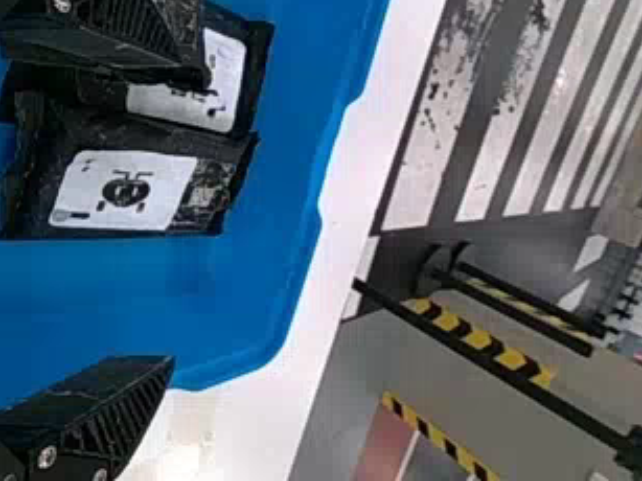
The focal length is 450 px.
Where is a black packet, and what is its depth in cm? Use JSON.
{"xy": [113, 174], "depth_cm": 23.2}
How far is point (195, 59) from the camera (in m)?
0.21
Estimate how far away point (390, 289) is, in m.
2.32
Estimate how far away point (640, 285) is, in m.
10.06
